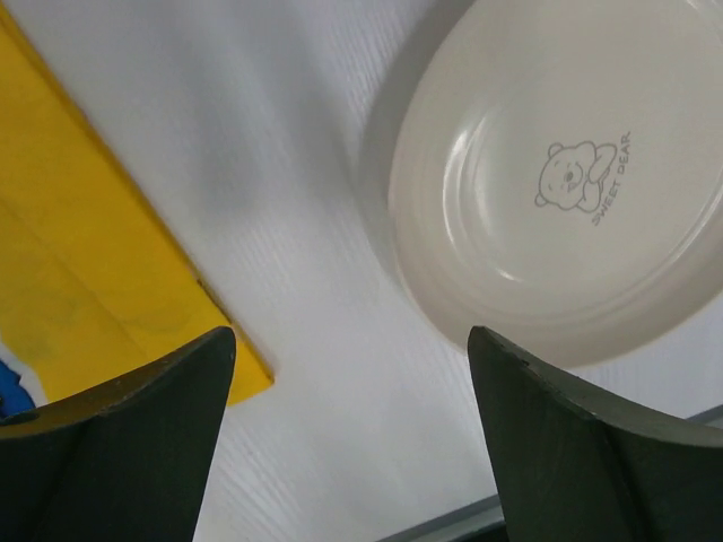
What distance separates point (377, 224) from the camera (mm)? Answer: 209mm
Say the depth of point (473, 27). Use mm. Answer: 160mm
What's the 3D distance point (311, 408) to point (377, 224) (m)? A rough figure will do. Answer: 0.12m
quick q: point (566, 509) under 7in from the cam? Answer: Yep
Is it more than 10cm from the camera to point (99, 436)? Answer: Nope
